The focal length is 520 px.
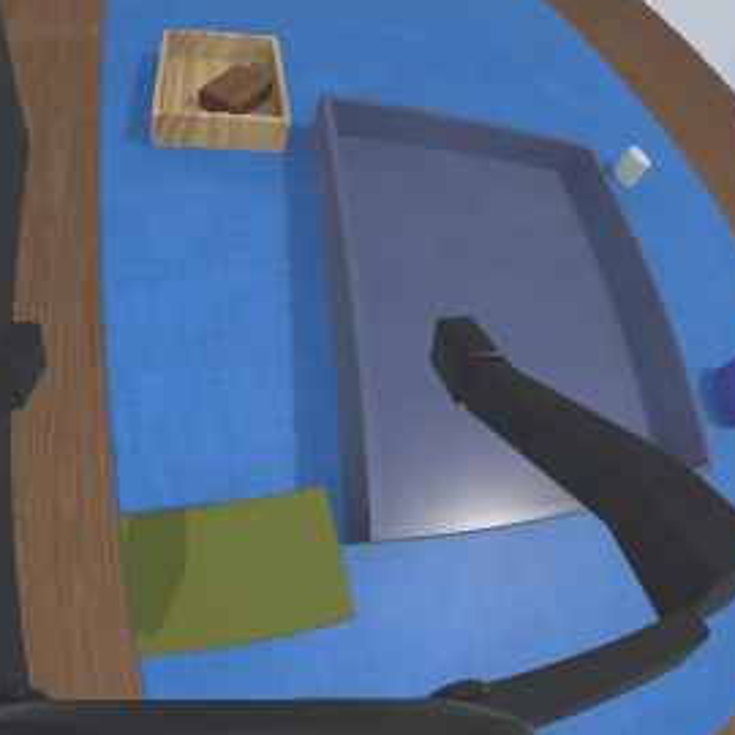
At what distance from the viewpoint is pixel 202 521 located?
16.4 cm

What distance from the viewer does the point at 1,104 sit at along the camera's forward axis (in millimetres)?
772

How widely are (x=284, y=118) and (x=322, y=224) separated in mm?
73

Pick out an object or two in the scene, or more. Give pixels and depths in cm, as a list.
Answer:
- cap (632, 167): 41.7 cm
- block (235, 91): 29.9 cm
- box (232, 573): 16.1 cm
- tray (494, 262): 32.8 cm

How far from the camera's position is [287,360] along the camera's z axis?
0.257 m

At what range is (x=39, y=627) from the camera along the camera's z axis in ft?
2.346

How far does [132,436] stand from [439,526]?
141 mm

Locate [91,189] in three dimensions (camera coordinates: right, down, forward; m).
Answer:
(-0.674, -0.430, 1.080)

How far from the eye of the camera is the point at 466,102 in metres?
0.408

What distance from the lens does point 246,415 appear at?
0.239 meters

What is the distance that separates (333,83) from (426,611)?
0.367m

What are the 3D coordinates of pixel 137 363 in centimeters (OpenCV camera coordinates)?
(-10.9, 0.0, 23.0)

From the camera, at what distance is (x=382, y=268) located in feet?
0.971

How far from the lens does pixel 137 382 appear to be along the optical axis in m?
0.226

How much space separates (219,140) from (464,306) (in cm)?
18.4
